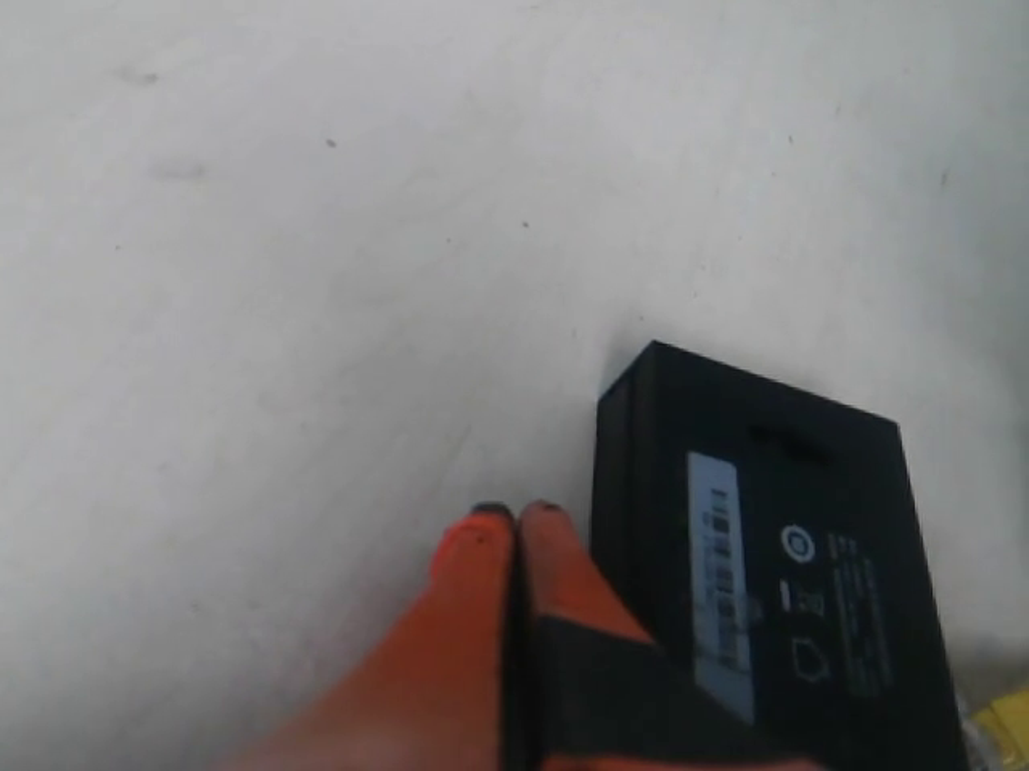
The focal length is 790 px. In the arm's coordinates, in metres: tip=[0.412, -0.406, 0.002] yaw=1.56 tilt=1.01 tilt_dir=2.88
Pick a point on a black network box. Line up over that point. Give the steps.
Black network box: at (756, 537)
Going straight down, the gripper lands at: (490, 588)
Gap right in the picture ≈ 0.033 m
Gap up in the picture ≈ 0.003 m
Picture right, in the arm's axes = (cos(yaw), sin(yaw)) = (cos(1.56), sin(1.56)) = (0.011, 1.000)
Picture up, in the arm's axes = (-sin(yaw), cos(yaw)) = (-1.000, 0.011)
Move = gap right × picture right + gap up × picture up = 0.033 × (0.011, 1.000) + 0.003 × (-1.000, 0.011) = (-0.003, 0.033) m
Target = tip + move = (0.412, -0.406) + (-0.003, 0.033) = (0.409, -0.373) m
Length of the move = √((-0.003)² + 0.033²) = 0.033 m
Lined up before the move (within 0.02 m)? 0.033 ≥ 0.02, so no
